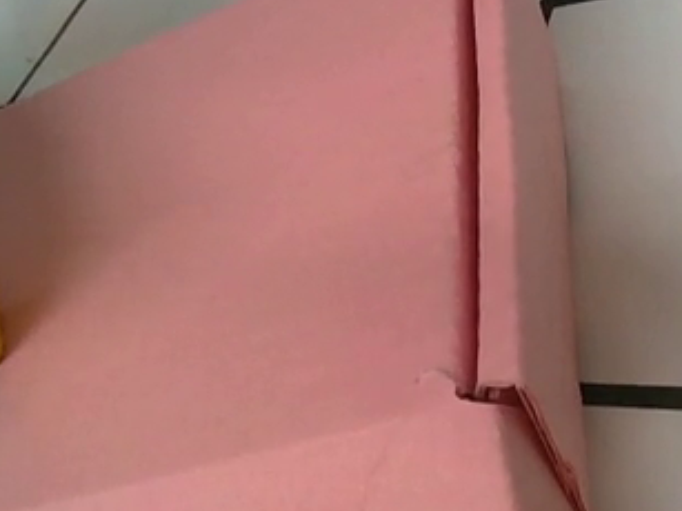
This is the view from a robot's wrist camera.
When the spot at (496, 414) and the spot at (198, 232) are compared by distance to the camera, the closer is the spot at (496, 414).
Of the spot at (567, 101) and the spot at (236, 421), the shallower in depth is the spot at (236, 421).
The depth of the spot at (152, 463) is 11.7 centimeters.
The distance between the lens and the spot at (309, 452) is 10.4 centimeters.
Going straight from the spot at (420, 294) to the spot at (236, 421) covers 2.9 centimeters.
As far as I can tell, the spot at (420, 294) is 10.8 centimeters from the camera.
